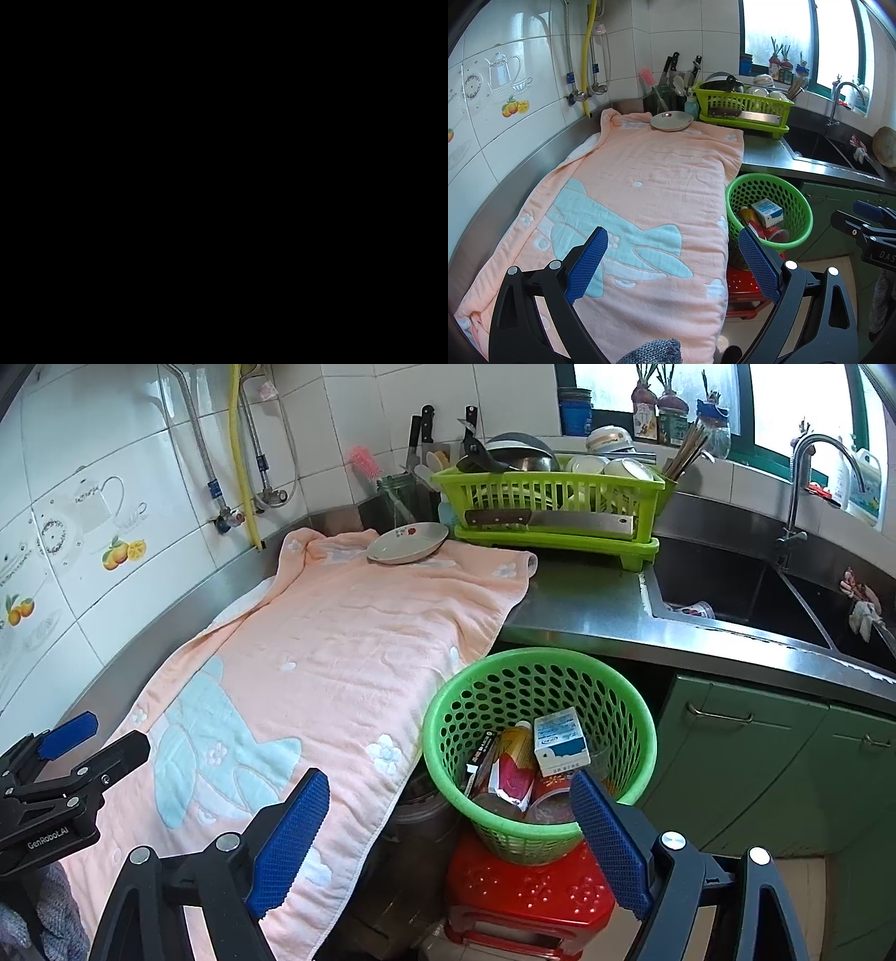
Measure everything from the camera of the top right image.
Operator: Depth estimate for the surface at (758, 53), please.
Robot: 70.5 centimetres
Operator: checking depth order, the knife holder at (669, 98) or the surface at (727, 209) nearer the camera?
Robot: the surface at (727, 209)
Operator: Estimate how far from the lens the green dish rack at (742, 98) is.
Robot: 56.4 centimetres
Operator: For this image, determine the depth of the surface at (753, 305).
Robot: 54.8 centimetres
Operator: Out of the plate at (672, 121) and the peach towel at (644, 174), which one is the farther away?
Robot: the plate
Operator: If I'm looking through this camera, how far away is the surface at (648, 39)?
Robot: 68.9 centimetres
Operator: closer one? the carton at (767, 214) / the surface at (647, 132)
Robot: the carton at (767, 214)
